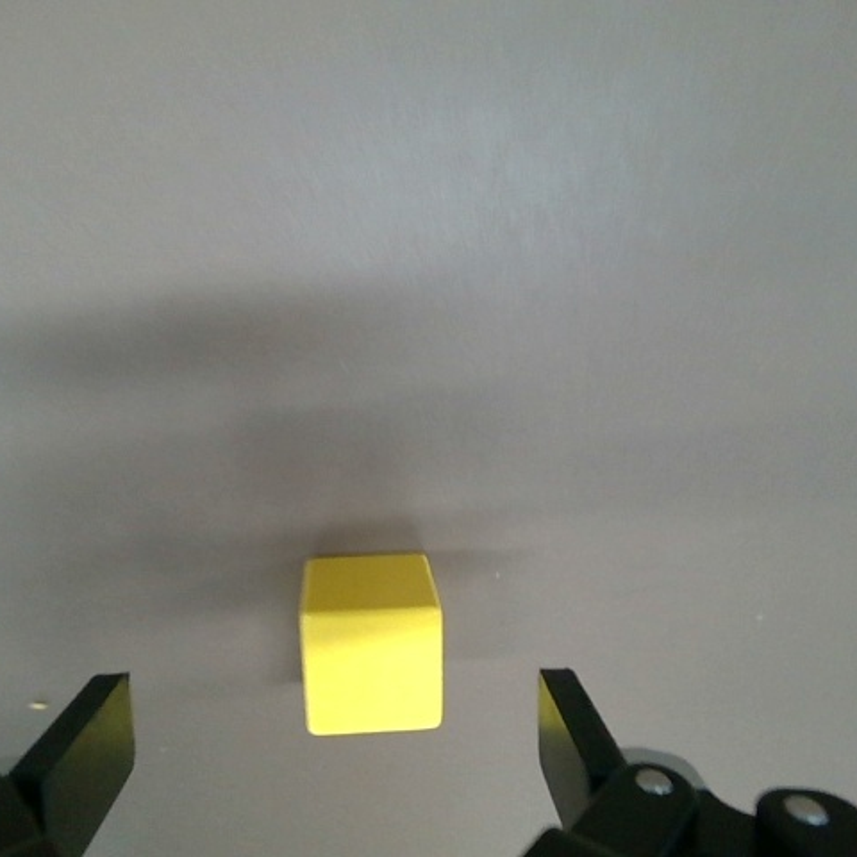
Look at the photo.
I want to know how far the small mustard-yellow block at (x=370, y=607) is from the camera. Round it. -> Around 10 in.
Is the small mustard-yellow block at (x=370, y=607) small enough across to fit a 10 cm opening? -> Yes.
